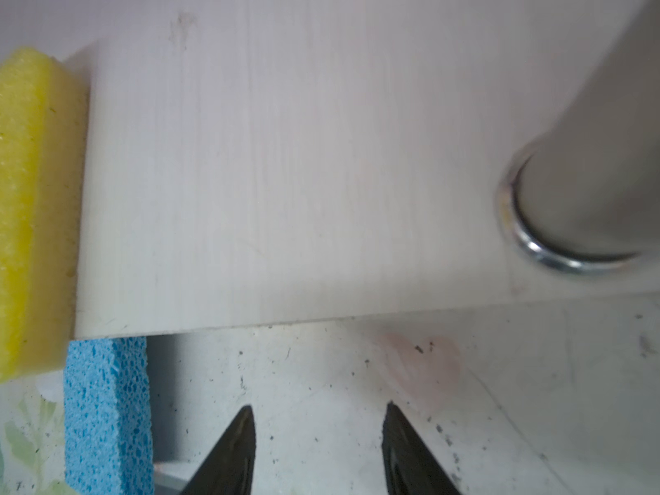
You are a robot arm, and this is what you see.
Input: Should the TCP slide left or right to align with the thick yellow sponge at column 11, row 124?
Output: left
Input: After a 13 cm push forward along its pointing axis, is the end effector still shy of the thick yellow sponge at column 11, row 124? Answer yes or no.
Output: no
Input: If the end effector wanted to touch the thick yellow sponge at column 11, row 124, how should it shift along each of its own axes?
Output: left by 12.1 cm, up by 8.3 cm, forward by 5.5 cm
